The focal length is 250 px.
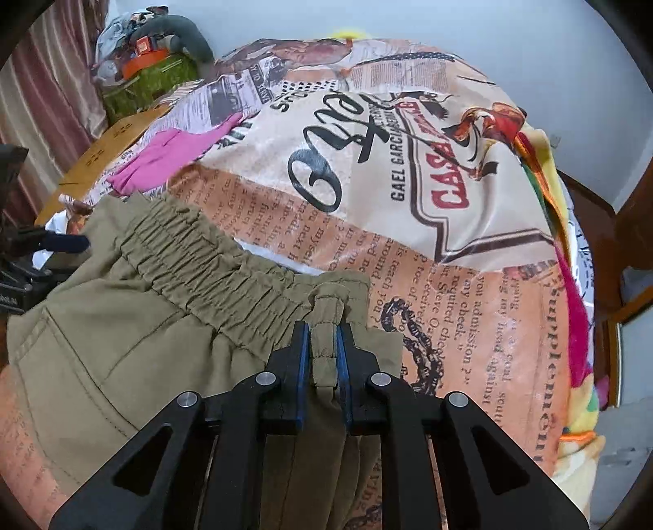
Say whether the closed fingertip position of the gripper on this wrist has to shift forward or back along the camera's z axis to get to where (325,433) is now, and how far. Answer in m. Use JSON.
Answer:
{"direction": "back", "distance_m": 0.040}

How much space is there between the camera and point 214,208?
0.22 meters

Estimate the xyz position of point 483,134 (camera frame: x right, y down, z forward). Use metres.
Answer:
(0.184, -0.152, 0.206)

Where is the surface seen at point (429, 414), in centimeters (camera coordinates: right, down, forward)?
(3.3, 4.3, 6.1)

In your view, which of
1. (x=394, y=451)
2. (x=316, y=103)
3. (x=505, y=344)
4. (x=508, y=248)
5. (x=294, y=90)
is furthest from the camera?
(x=294, y=90)

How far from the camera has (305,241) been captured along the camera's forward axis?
0.20 m

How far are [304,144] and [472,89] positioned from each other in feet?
1.07

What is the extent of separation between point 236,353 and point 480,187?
0.25 m

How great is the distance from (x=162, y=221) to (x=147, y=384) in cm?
11.9

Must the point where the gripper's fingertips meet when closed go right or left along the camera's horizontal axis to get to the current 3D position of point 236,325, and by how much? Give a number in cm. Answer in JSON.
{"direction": "left", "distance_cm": 4.6}

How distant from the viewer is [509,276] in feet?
0.53

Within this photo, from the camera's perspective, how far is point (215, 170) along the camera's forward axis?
0.22m

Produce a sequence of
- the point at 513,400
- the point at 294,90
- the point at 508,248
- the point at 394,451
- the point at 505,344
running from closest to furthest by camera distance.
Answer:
the point at 394,451, the point at 513,400, the point at 505,344, the point at 508,248, the point at 294,90

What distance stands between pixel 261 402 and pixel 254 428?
0.01 m

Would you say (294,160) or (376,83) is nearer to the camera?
(294,160)

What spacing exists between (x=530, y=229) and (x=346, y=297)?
180 millimetres

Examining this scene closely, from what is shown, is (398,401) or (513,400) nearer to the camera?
(398,401)

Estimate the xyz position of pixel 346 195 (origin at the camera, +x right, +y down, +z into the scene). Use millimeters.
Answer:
(23, -63, 206)

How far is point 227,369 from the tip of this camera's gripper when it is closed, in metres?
0.05

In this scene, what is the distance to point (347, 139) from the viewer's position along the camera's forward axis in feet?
0.70

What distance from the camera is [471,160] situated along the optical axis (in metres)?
0.23

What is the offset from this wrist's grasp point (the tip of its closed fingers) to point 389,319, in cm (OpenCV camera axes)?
(5.1, 0.0, 5.0)

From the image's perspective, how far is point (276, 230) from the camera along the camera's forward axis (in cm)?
20.1

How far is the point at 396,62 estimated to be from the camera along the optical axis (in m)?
0.34

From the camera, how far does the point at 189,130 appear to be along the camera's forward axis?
15.85 inches

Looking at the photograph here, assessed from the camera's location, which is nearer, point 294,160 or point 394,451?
point 394,451

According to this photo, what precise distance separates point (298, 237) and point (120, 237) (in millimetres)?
148
